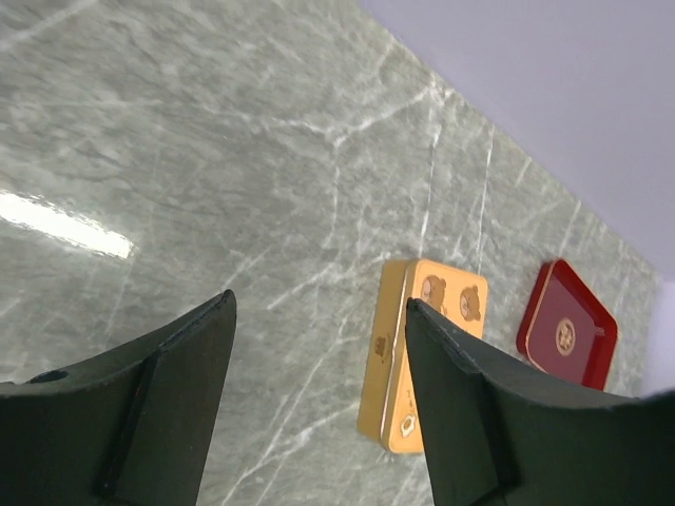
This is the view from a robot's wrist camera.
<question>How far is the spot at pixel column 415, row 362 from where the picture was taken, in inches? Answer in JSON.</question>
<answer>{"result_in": 5.2}</answer>
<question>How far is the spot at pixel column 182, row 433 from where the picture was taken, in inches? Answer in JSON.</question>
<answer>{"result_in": 4.0}</answer>
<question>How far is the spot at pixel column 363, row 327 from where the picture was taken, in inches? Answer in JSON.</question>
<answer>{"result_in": 17.3}</answer>
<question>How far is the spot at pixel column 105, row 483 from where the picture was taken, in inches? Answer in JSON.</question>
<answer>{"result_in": 2.8}</answer>
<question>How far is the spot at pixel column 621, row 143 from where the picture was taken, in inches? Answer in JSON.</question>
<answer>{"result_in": 20.8}</answer>
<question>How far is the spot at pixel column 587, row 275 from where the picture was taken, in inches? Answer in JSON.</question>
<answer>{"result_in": 27.2}</answer>
